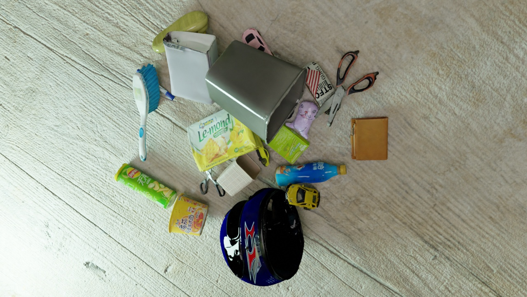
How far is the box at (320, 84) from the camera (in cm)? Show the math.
Edge pixels: (306, 64), (327, 99)
True size across the view ≈ 11.8 cm
Size in the image = sqrt((327 - 306)^2 + (99 - 64)^2) = 41 px
Focal length ≈ 380 px
Distance = focal length * true size / size in the image = 380 * 11.8 / 41 = 109.4 cm
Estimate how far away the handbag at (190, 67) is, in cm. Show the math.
Edge pixels: (190, 32), (190, 100)
True size across the view ≈ 19.8 cm
Size in the image = 100 - 32 = 68 px
Distance = focal length * true size / size in the image = 380 * 19.8 / 68 = 110.6 cm
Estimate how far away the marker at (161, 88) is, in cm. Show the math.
Edge pixels: (138, 69), (174, 100)
True size across the view ≈ 15.3 cm
Size in the image = sqrt((174 - 138)^2 + (100 - 69)^2) = 48 px
Distance = focal length * true size / size in the image = 380 * 15.3 / 48 = 121.1 cm
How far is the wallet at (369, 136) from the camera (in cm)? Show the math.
Edge pixels: (369, 117), (369, 160)
True size across the view ≈ 12.7 cm
Size in the image = 160 - 117 = 43 px
Distance = focal length * true size / size in the image = 380 * 12.7 / 43 = 112.2 cm
